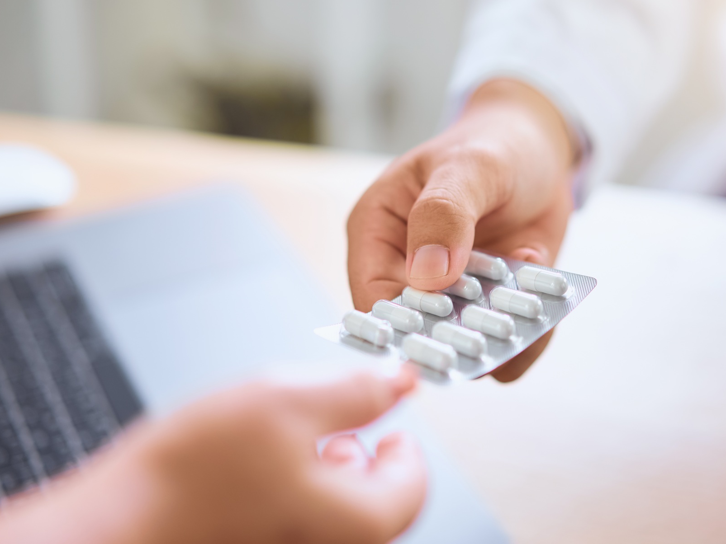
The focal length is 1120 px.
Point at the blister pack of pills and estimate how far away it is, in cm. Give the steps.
Location: (465, 318)
Opposite edges: (318, 335), (595, 286)
Size in pixels = sqrt((595 - 318)^2 + (335 - 286)^2) = 281 px
Real size: about 10.1 cm
Depth = focal length * real size / size in pixels = 1120 * 10.1 / 281 = 40.3 cm
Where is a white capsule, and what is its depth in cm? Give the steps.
Location: (487, 322)
Opposite edges: (461, 313), (514, 330)
Size in pixels = sqrt((514 - 461)^2 + (330 - 313)^2) = 56 px
Real size: about 1.9 cm
Depth = focal length * real size / size in pixels = 1120 * 1.9 / 56 = 38.0 cm
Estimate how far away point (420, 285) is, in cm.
41.8
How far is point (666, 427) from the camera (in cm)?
57.5
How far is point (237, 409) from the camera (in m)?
0.375
